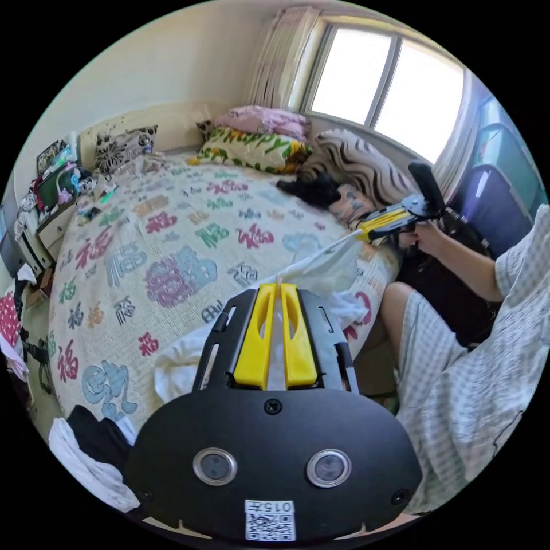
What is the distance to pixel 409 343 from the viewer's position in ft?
1.061

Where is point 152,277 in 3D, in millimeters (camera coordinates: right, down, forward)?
(-328, -10, 347)

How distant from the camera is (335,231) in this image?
65.4 cm

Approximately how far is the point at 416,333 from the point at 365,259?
1.101 feet

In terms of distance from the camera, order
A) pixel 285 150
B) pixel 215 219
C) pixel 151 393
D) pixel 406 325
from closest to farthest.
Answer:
pixel 151 393, pixel 406 325, pixel 215 219, pixel 285 150

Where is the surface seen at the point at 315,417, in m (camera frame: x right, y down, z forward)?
(0.013, 0.046, 0.042)

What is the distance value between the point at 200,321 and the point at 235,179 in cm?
83.7

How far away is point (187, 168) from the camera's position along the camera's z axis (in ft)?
2.772

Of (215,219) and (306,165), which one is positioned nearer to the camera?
(215,219)

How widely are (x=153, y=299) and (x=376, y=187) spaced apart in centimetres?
100.1

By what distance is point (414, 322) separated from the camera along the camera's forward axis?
1.141ft

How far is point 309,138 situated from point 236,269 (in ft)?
4.546

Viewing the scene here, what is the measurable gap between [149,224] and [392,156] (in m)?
1.511

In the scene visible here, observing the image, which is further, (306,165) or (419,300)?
(306,165)

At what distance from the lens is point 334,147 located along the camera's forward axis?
770mm

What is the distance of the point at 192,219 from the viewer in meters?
0.508

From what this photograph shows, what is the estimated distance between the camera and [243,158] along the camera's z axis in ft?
3.175

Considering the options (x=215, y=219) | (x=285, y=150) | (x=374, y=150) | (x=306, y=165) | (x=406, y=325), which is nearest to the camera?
(x=406, y=325)

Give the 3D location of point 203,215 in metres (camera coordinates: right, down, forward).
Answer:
(-0.276, -0.243, 0.530)

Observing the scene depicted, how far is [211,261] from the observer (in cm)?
41.5

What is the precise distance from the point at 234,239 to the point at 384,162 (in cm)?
92.9

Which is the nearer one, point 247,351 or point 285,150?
point 247,351

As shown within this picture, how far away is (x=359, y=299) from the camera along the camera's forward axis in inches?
17.65
